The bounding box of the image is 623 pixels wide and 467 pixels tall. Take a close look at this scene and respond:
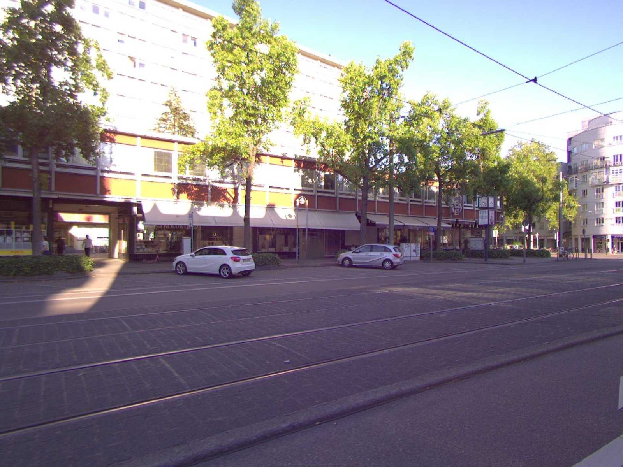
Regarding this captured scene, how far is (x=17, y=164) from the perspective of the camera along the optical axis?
813 inches

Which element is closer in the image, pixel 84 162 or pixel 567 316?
pixel 567 316

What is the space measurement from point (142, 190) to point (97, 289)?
1279cm

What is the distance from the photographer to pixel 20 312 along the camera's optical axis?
827 centimetres

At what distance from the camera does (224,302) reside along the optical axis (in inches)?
344

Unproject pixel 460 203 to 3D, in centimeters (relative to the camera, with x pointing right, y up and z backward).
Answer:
(1690, 327, -4311)

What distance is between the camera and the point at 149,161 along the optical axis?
2465cm

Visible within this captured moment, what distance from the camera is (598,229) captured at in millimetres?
71739

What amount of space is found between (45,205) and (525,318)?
25486 mm

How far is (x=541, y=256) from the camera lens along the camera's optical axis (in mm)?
37356

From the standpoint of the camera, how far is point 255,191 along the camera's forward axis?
2870 cm

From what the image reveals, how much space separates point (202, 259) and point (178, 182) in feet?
30.6

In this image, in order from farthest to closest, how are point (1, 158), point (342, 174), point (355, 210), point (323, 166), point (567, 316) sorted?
point (355, 210) → point (323, 166) → point (342, 174) → point (1, 158) → point (567, 316)

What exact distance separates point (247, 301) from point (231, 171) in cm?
2027

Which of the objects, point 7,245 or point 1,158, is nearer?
point 1,158

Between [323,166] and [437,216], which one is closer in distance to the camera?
[323,166]

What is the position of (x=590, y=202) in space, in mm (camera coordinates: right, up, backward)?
(53784, 5715, -72919)

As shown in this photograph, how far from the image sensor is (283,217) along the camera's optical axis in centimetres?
2931

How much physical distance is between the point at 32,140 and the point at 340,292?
15991mm

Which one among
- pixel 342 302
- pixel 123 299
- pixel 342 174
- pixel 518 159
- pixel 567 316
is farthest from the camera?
pixel 518 159

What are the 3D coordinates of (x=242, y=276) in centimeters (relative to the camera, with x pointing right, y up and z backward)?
(-317, -190, -1765)

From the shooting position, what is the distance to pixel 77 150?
1861cm

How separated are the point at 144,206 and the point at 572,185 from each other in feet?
273
